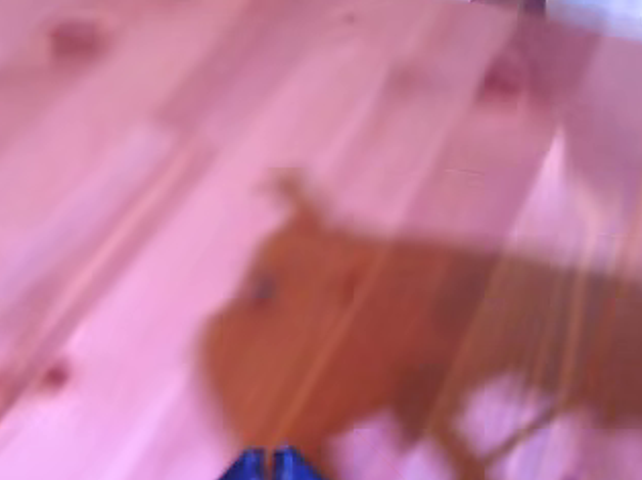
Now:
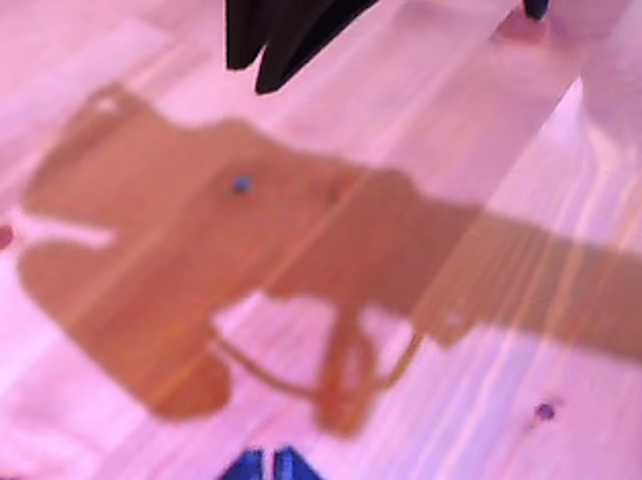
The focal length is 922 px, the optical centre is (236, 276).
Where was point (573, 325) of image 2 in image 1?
[580, 399]
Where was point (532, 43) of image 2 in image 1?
[511, 100]
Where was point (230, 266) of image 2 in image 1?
[267, 378]
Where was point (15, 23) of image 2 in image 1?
[33, 141]
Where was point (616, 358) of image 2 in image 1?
[622, 430]
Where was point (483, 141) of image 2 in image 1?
[480, 215]
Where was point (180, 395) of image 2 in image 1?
out of view
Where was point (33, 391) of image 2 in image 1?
out of view
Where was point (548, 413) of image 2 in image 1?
out of view
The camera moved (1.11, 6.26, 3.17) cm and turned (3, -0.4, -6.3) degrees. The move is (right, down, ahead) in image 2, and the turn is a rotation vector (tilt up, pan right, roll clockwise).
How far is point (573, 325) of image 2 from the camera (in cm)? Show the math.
Same point in image 1: (580, 399)
Lens distortion: small
With the camera's turn undone = (580, 399) rotated by (-3, 0.4, 6.3) degrees = (572, 487)
Parallax in y = 487 − 325 = 162 px
Pixels from centre = 487 − 276 = 211 px
Depth = (focal length × move down − pixels from centre × move ahead) / parallax = (922 × 6.26 − 211 × 3.17) / 162 = (5771.72 − 668.87) / 162 = 5102.85 / 162 = 31.5 cm
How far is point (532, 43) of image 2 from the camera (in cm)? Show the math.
Same point in image 1: (511, 100)
Lens distortion: small
With the camera's turn undone = (511, 100) rotated by (-3, 0.4, 6.3) degrees = (531, 180)
Parallax in y = 180 − 43 = 137 px
Pixels from centre = 180 − 276 = -96 px
Depth = (focal length × move down − pixels from centre × move ahead) / parallax = (922 × 6.26 − (-96) × 3.17) / 137 = (5771.72 − (-304.32)) / 137 = 6076.04 / 137 = 44.4 cm
